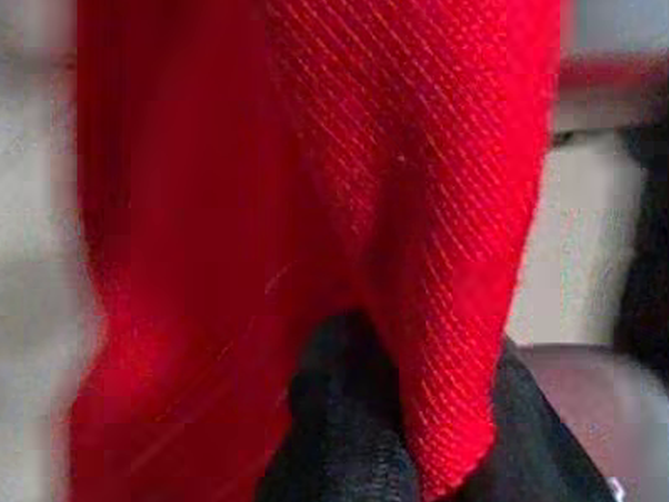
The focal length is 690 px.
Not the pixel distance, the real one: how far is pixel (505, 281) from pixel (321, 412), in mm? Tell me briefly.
The vector from pixel (505, 281) to pixel (321, 412) has a length of 21 millimetres.
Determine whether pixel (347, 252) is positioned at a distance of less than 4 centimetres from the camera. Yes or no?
No.
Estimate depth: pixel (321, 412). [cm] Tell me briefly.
Along the camera's viewing axis, pixel (321, 412) is 6.3 centimetres out.
